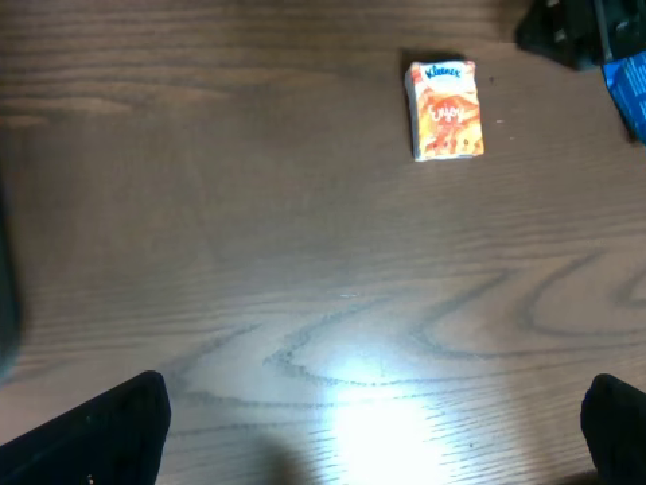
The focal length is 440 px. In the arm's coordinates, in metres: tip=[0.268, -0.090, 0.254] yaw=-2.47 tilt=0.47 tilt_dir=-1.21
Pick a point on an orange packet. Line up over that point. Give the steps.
Orange packet: at (440, 81)
Where the gripper would land: (322, 280)
Offset right in the picture ≈ 0.090 m
Offset up in the picture ≈ 0.156 m
Picture right, in the arm's axes = (cos(yaw), sin(yaw)) = (cos(-2.47), sin(-2.47)) = (-0.783, -0.622)
Picture up, in the arm's axes = (-sin(yaw), cos(yaw)) = (0.622, -0.783)
Move = offset right × picture right + offset up × picture up = 0.090 × (-0.783, -0.622) + 0.156 × (0.622, -0.783) = (0.027, -0.178) m
Target = tip + move = (0.268, -0.090) + (0.027, -0.178) = (0.295, -0.268) m
Length of the move = √(0.027² + (-0.178)²) = 0.180 m
Lined up already (within 0.02 m)? 0.180 ≥ 0.02, so no
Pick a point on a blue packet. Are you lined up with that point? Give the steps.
Blue packet: at (643, 85)
Where the gripper would land: (322, 280)
Offset right in the picture ≈ 0.272 m
Offset up in the picture ≈ 0.167 m
Picture right, in the arm's axes = (cos(yaw), sin(yaw)) = (cos(-2.47), sin(-2.47)) = (-0.783, -0.622)
Picture up, in the arm's axes = (-sin(yaw), cos(yaw)) = (0.622, -0.783)
Move = offset right × picture right + offset up × picture up = 0.272 × (-0.783, -0.622) + 0.167 × (0.622, -0.783) = (-0.109, -0.300) m
Target = tip + move = (0.268, -0.090) + (-0.109, -0.300) = (0.159, -0.390) m
Length of the move = √((-0.109)² + (-0.300)²) = 0.319 m
Lined up (within 0.02 m)? 0.319 ≥ 0.02, so no
